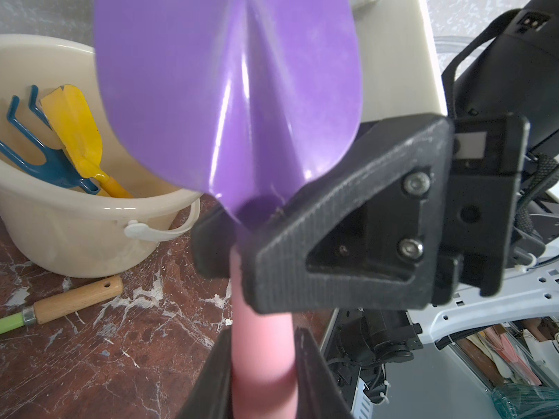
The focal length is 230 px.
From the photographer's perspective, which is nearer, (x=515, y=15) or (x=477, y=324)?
(x=515, y=15)

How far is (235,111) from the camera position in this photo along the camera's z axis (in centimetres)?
5.1

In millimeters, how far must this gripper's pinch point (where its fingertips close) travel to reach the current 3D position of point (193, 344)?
273

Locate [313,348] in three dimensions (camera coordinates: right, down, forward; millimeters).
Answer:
(11, 44, 81)

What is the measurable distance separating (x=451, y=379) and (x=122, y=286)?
0.775m

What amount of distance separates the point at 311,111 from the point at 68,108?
0.318 m

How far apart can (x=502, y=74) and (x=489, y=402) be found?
87.4 cm

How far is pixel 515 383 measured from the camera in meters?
0.670

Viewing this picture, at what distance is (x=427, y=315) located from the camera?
1.139ft

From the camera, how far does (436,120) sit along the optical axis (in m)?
0.077

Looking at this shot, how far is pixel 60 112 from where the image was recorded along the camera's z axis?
231mm

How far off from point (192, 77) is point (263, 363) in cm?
7.1

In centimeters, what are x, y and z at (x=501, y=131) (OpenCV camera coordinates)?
(7.9, -2.6, 8.9)

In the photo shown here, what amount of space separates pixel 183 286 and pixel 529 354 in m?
1.132

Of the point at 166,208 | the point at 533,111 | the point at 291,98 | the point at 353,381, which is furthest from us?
the point at 353,381

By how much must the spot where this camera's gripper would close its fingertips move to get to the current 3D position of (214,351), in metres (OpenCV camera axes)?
(-0.016, -0.005, -0.017)

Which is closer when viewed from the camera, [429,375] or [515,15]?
[515,15]

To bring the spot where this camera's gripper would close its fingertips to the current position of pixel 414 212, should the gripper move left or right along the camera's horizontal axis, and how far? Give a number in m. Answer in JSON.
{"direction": "right", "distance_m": 0.050}

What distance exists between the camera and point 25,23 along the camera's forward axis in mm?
389

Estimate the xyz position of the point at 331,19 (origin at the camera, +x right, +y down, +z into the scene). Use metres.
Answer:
(0.012, -0.040, 0.054)

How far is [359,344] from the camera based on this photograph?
0.413 metres

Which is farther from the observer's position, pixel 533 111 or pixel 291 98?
pixel 533 111

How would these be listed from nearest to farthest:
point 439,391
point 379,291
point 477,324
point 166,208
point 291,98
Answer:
point 291,98 < point 379,291 < point 166,208 < point 477,324 < point 439,391

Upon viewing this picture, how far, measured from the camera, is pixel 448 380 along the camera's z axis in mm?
604

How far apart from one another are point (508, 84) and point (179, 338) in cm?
38.0

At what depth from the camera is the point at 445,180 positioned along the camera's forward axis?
0.084 meters

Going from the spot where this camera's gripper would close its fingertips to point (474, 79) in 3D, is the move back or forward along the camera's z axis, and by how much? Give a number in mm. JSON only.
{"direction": "forward", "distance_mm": 43}
